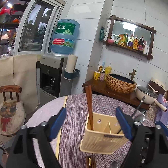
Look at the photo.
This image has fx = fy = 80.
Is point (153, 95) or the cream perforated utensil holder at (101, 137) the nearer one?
cream perforated utensil holder at (101, 137)
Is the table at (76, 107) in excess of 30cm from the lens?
yes
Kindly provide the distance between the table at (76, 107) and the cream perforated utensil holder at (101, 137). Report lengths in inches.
12.1
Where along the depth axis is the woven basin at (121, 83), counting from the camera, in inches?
28.1
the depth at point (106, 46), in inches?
42.0
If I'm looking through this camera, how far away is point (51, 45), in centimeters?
71.0
